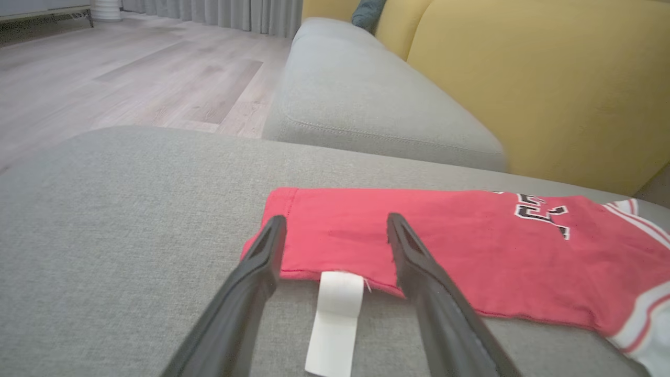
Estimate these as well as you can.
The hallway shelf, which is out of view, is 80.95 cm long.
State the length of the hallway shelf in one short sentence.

The hallway shelf is 80.95 cm long.

Distance, the spot at pixel column 179, row 175 to the spot at pixel column 223, row 126?

Going straight from the spot at pixel column 179, row 175 to the spot at pixel column 223, row 126 covers 0.969m.

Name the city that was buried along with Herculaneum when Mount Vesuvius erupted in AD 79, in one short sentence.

The city was Pompeii.

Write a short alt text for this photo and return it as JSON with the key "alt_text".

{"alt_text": "A garment with printed lettering lies on a sofa in front of two dark gripper fingers."}

Measure the straight-line distance from the spot at pixel column 459, row 197 to the wooden floor seen at column 131, row 78.

Taking depth into account, the spot at pixel column 459, row 197 and the wooden floor seen at column 131, row 78 are 1.771m apart.

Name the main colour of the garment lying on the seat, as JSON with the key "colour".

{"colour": "red"}

Which object lies further away from the lens, the spot at pixel column 221, row 98 or the spot at pixel column 223, row 126?

In this photo, of the spot at pixel column 221, row 98 and the spot at pixel column 223, row 126, the more distant one is the spot at pixel column 221, row 98.

Verify: the wooden floor seen at column 131, row 78 has smaller depth from the camera than the spot at pixel column 459, row 197.

No.

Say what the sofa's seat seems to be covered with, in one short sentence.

The seat seems to be covered with woven fabric.

